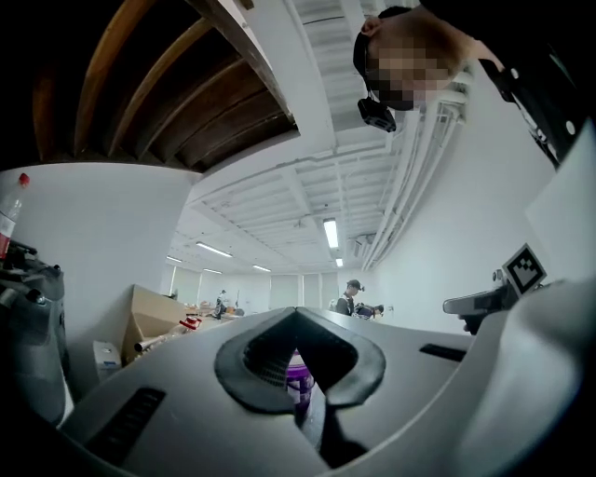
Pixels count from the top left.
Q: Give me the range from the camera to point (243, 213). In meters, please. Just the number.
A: 2.51
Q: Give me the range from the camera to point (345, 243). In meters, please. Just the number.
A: 3.46
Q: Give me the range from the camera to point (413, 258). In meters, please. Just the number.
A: 1.99
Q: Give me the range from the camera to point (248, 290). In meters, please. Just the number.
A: 5.35
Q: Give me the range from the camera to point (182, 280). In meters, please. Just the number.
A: 4.42
